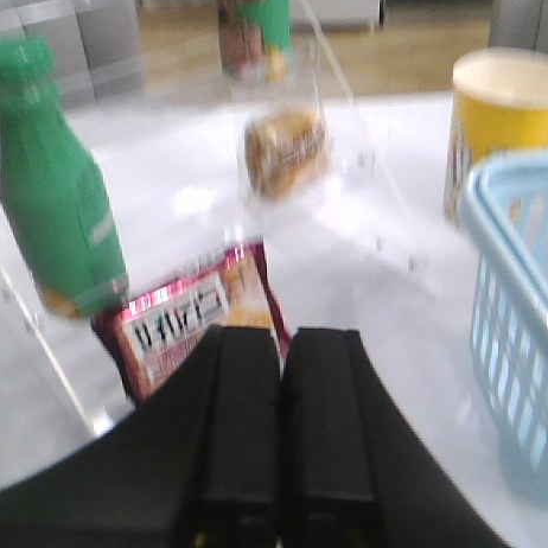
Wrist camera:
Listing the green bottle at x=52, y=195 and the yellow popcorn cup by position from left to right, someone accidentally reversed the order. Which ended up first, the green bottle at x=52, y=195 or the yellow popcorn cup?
the yellow popcorn cup
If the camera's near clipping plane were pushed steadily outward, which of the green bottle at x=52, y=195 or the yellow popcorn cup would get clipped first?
the green bottle
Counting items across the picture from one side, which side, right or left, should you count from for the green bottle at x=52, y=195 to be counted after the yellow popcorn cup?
right
